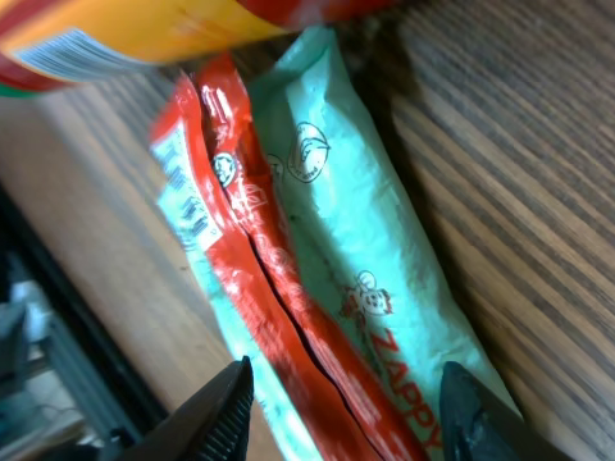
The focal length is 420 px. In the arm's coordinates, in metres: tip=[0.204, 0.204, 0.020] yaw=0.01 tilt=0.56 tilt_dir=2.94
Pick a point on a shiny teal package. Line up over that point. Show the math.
Shiny teal package: at (368, 263)
Going straight down, the gripper lands at: (344, 381)
Error right in the image ≈ 0.000 m
Error up in the image ≈ 0.026 m
Image right, in the arm's axes = (cos(yaw), sin(yaw)) = (cos(0.01), sin(0.01)) = (1.000, 0.010)
Image up, in the arm's axes = (-sin(yaw), cos(yaw)) = (-0.010, 1.000)
Move = error right * image right + error up * image up = 0.000 * (1.000, 0.010) + 0.026 * (-0.010, 1.000) = (0.000, 0.026) m
Goal = tip + move = (0.204, 0.204) + (0.000, 0.026) = (0.204, 0.230) m
Length of the move = sqrt(0.000^2 + 0.026^2) = 0.026 m
Lined up before moving (within 0.02 m)? 0.026 >= 0.02, so no
